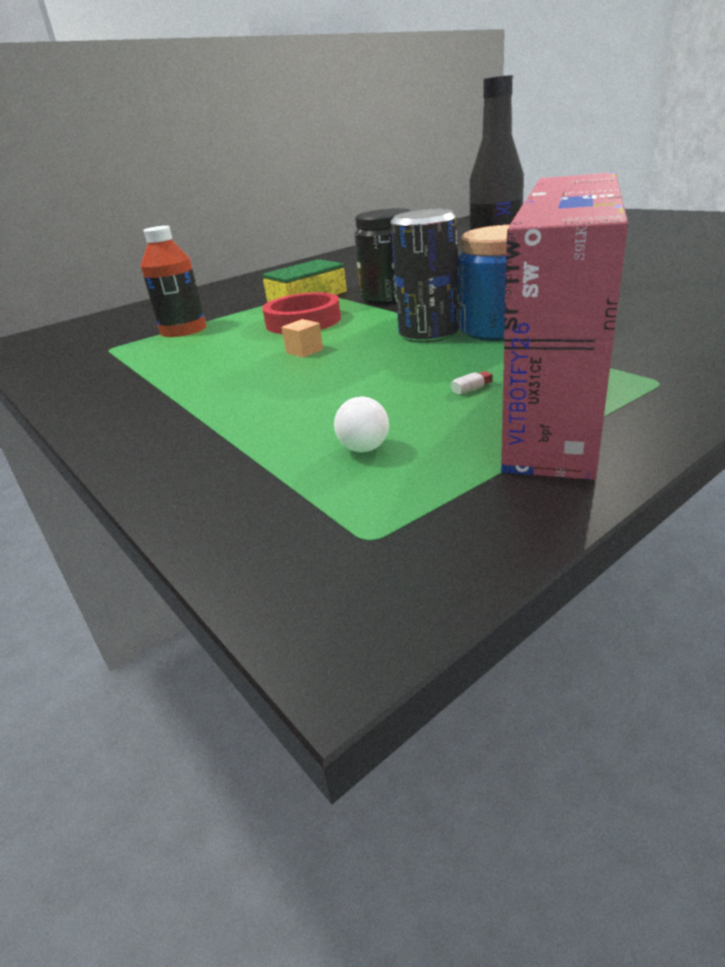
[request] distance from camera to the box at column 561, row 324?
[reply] 327 mm
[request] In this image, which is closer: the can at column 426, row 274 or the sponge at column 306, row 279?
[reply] The can
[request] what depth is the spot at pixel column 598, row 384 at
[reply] 338 mm
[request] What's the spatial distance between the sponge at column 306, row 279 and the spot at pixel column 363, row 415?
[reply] 454 mm
